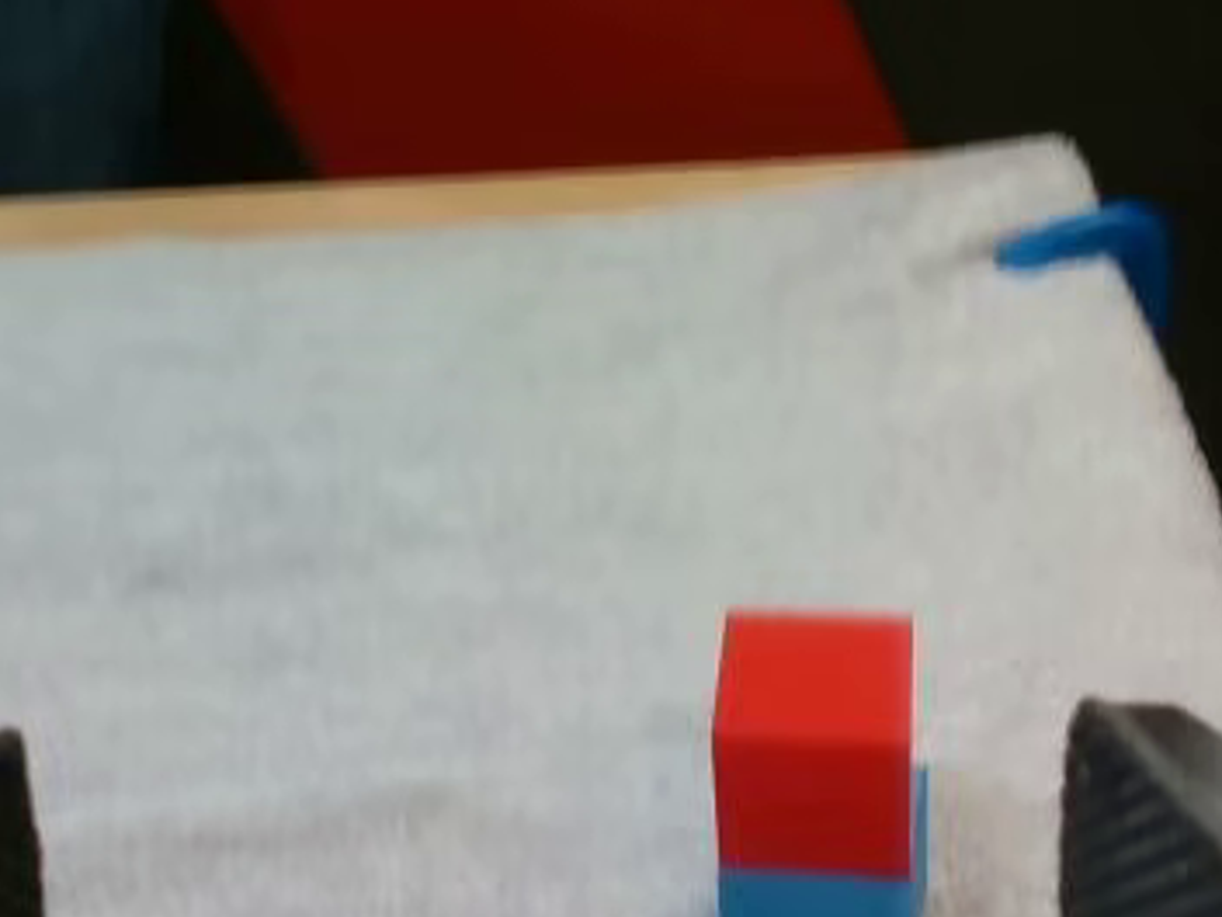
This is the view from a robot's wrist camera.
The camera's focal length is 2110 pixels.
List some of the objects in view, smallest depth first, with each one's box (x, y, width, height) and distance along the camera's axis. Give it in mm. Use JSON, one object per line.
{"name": "red cube", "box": [712, 611, 201, 268], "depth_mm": 420}
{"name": "blue clamp", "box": [996, 201, 177, 136], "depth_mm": 689}

